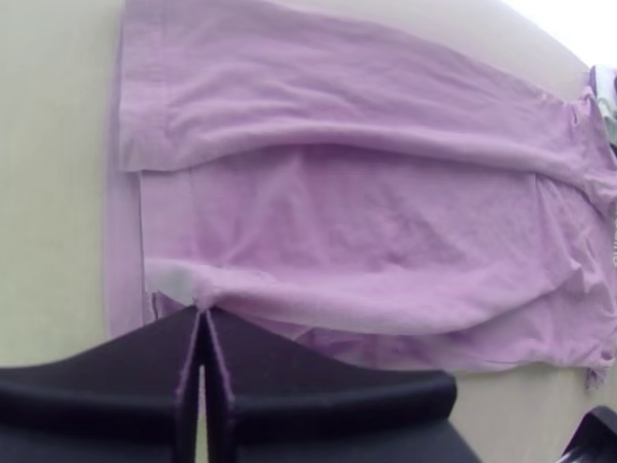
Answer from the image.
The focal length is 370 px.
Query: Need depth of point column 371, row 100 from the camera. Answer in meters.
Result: about 0.233 m
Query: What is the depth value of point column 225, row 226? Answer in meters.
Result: about 0.172 m
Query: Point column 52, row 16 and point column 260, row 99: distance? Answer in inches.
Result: about 5.9 in
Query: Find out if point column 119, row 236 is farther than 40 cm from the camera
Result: no
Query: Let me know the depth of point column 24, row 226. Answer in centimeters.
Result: about 13.4 cm
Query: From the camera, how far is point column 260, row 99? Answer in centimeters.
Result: about 20.1 cm
